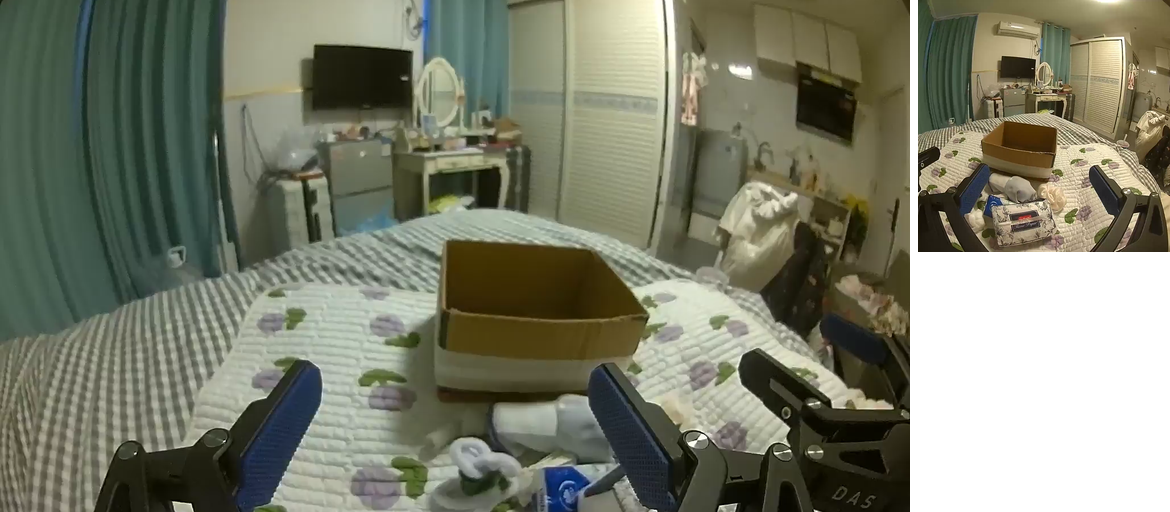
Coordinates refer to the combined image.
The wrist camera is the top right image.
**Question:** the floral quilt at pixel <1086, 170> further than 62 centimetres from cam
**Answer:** no

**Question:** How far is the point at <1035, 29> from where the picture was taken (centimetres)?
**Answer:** 193.9 centimetres

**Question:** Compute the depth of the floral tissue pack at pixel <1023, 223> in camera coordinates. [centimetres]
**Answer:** 15.4 centimetres

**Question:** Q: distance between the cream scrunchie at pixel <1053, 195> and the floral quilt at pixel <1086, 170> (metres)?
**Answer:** 0.161 metres

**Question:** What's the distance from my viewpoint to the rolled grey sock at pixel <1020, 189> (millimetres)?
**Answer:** 238 millimetres

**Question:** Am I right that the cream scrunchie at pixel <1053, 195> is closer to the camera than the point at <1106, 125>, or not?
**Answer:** yes

